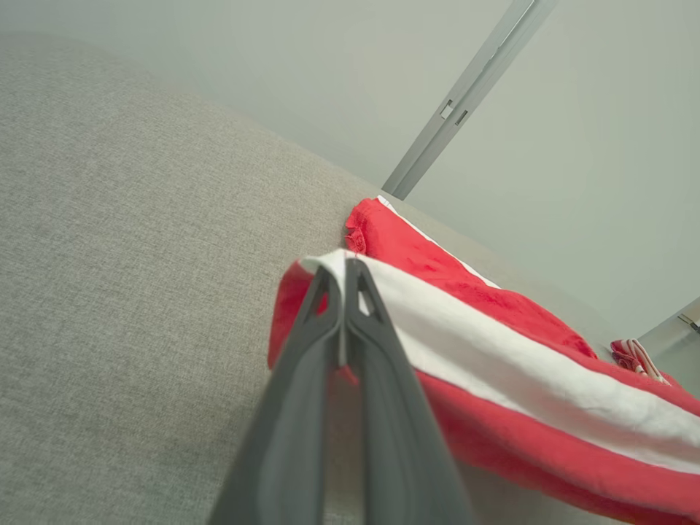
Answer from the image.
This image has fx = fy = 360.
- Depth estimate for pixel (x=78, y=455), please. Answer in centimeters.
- Approx. 13.4 cm.
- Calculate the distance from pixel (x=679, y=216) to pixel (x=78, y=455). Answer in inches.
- Approx. 42.0 in.
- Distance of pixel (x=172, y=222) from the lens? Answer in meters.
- Approx. 0.231 m.
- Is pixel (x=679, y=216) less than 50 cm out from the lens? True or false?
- False.
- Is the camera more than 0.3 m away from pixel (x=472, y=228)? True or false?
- True.
